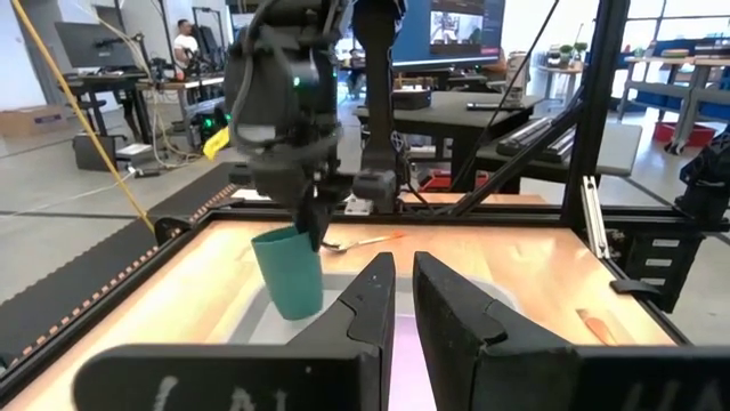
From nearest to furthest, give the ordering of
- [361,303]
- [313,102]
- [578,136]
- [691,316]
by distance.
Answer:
[361,303] → [313,102] → [578,136] → [691,316]

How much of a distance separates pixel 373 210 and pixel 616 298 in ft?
1.48

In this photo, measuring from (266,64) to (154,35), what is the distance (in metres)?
5.82

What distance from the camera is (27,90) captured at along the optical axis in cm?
516.5

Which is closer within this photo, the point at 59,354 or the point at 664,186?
the point at 59,354

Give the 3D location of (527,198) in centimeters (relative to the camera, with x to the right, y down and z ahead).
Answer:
(37.7, -2.7, 87.0)

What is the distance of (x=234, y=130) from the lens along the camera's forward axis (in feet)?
1.03

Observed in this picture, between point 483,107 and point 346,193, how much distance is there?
89.0 centimetres

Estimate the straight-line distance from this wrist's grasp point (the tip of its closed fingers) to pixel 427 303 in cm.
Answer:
2.4

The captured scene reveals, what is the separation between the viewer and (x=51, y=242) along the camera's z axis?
102.08 inches

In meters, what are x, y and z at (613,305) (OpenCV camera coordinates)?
(0.341, 0.133, 0.508)

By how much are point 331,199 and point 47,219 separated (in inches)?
142.88

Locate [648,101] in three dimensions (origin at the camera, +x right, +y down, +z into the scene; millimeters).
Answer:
(3589, -1387, 4669)

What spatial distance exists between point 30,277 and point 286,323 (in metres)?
2.56

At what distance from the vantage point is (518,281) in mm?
564

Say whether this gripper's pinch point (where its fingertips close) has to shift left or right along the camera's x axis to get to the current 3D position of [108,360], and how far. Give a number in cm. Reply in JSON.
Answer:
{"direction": "left", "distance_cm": 3.5}

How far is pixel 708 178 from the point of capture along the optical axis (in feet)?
2.19

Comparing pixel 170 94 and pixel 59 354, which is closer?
pixel 59 354

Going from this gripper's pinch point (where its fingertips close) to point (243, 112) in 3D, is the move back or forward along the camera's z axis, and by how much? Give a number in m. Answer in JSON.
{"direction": "forward", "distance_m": 0.200}

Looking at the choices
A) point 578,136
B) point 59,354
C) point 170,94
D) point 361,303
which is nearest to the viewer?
point 361,303

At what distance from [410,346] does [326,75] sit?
1.037ft

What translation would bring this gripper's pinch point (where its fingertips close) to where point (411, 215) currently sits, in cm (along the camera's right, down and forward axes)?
(7.9, -0.7, 65.2)

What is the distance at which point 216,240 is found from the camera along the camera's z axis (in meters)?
0.70

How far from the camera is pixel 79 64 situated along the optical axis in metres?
3.77

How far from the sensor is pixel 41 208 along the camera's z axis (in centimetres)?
317.4

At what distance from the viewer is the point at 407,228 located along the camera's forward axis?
0.74m

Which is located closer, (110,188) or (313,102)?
(313,102)
